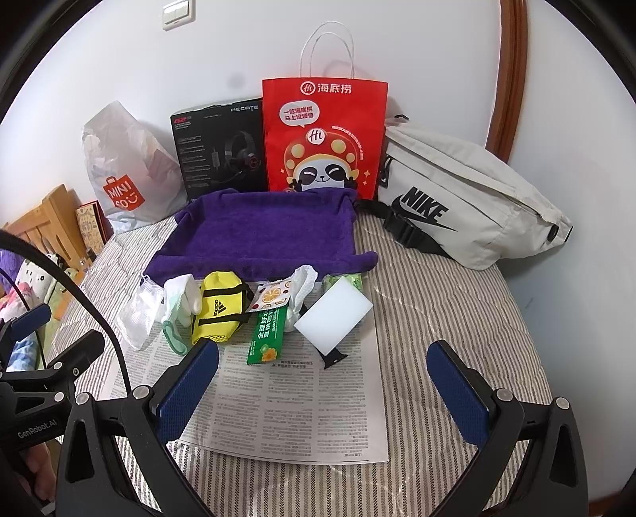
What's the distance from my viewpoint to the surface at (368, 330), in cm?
Around 30.8 cm.
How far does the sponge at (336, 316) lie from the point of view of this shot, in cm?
Around 27.3 cm.
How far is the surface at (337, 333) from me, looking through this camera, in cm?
Around 26.9 cm.
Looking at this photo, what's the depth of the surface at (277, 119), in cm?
Around 39.4 cm.
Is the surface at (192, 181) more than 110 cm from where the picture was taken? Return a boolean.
False
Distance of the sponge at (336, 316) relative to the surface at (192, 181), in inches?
Around 18.1 in.
